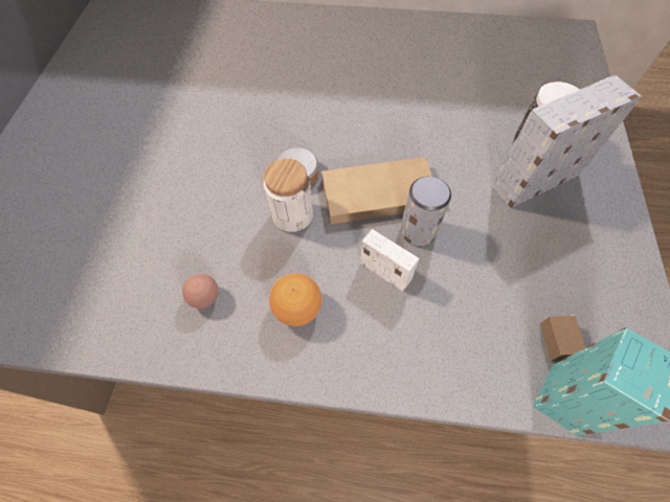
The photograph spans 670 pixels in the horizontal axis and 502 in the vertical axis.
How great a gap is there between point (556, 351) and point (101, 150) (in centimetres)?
92.8

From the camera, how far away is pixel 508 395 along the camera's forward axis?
0.622 m

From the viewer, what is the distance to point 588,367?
505 mm

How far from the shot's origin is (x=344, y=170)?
0.793 meters

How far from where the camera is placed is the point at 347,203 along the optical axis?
0.758 meters

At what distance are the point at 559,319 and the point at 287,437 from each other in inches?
38.71

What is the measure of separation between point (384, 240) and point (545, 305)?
0.293m

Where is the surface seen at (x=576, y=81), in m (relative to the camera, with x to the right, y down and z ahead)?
(0.546, -0.385, 0.941)

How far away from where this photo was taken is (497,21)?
1048 millimetres

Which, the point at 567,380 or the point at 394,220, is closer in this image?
the point at 567,380

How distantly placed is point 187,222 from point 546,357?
2.155 feet

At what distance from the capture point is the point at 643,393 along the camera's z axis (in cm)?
44.0

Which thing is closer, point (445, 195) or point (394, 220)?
point (445, 195)

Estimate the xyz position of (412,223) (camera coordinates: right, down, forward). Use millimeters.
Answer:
(129, -46, 689)

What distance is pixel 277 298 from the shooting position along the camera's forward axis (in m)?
0.626

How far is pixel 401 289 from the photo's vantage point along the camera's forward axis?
0.700m

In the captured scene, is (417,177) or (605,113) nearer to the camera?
(605,113)
